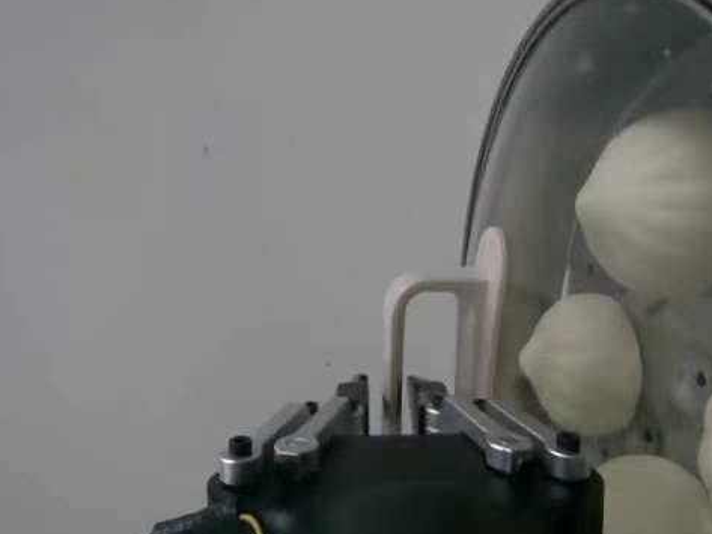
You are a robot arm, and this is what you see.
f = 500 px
Q1. Need depth of the baozi at (581, 363) from the camera. Answer in a sentence.
A1. The camera is separated from the baozi at (581, 363) by 0.25 meters.

Q2. please estimate depth for the point at (145, 426)
Answer in a sentence.
A2. Looking through the camera, the point at (145, 426) is about 0.54 meters away.

Q3. Quick one: depth of the point at (36, 164)? Answer in a sentence.
A3. The point at (36, 164) lies at roughly 0.53 meters from the camera.

